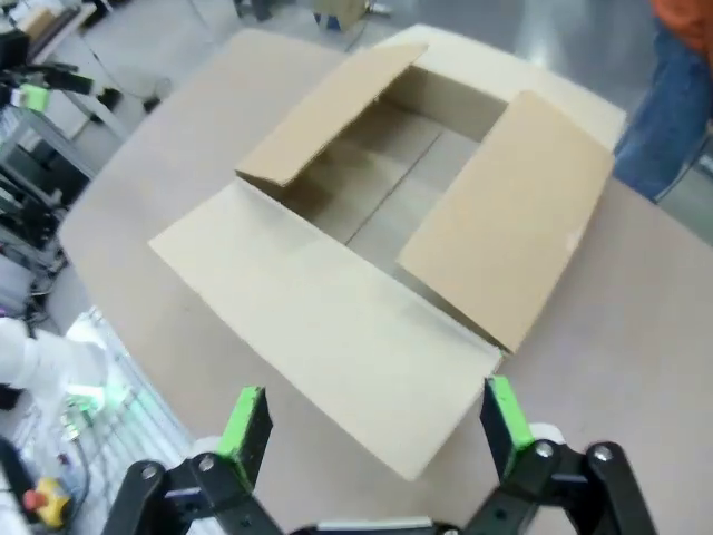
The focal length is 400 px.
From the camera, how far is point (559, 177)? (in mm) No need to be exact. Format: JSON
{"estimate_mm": 340}

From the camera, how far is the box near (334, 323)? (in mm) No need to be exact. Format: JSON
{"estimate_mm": 339}

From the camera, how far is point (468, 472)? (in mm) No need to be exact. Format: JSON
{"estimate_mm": 373}

